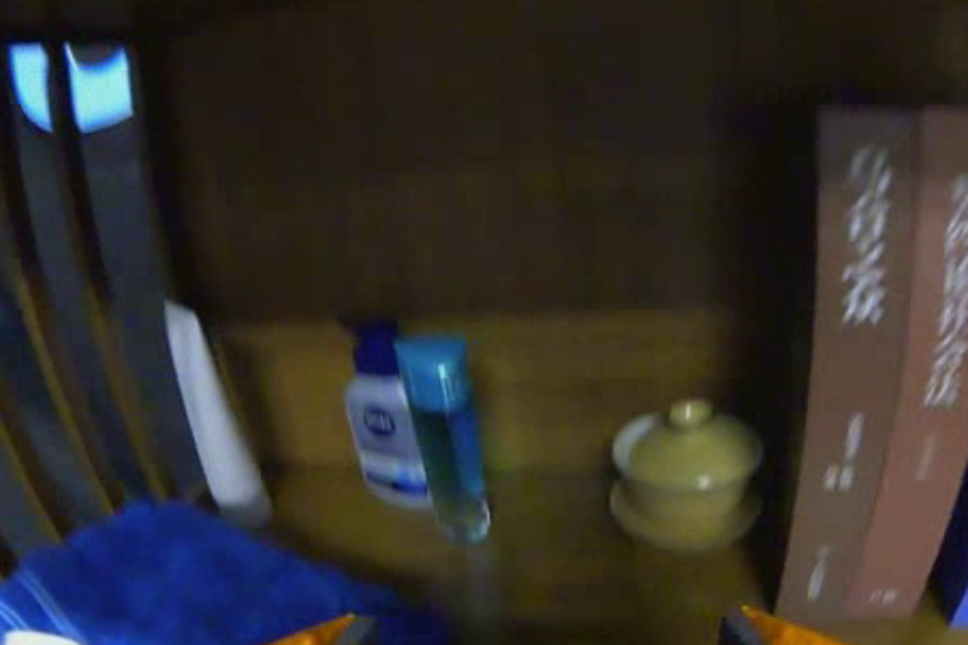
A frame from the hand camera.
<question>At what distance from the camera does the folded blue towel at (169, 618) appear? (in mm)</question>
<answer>246</answer>
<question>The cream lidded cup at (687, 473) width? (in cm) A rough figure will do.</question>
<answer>7</answer>
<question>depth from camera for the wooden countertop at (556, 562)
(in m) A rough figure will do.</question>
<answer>0.37</answer>
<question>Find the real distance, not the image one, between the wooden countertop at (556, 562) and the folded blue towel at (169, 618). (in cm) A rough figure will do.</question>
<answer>21</answer>
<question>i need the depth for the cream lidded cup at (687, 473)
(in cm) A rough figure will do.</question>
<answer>35</answer>
